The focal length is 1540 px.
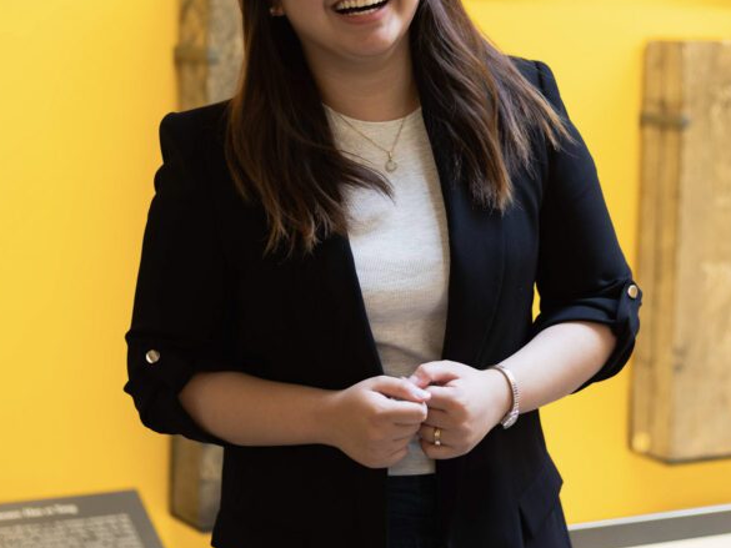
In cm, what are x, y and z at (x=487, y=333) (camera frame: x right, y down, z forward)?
(15, 7, 189)

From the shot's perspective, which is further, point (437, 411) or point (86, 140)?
point (86, 140)

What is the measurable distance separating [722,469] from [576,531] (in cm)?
60

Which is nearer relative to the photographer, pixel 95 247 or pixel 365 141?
pixel 365 141

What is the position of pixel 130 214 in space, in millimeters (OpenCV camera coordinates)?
(-533, -136, 3494)

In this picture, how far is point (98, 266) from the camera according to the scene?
3.47 m

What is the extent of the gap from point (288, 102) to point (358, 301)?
27 cm

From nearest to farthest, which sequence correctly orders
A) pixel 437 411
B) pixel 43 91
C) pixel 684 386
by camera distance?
pixel 437 411 → pixel 43 91 → pixel 684 386

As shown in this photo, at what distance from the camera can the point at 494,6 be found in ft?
12.8

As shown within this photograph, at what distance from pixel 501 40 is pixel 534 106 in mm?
1998

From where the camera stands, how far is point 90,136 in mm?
3440

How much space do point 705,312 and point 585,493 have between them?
0.60 m

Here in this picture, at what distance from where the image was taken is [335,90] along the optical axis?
1942 millimetres

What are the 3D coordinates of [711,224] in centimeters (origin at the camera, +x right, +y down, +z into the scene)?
(91, -13, 405)

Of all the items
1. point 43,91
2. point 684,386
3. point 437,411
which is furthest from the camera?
point 684,386

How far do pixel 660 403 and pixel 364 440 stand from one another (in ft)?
8.12

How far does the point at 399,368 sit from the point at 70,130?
1.75m

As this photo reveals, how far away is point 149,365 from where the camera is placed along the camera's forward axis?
6.14 ft

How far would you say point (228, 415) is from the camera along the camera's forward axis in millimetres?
1850

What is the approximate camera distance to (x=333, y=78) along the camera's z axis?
1939mm

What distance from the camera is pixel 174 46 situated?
3506 mm

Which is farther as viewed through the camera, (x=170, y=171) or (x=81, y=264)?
(x=81, y=264)

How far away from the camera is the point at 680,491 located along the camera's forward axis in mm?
4363
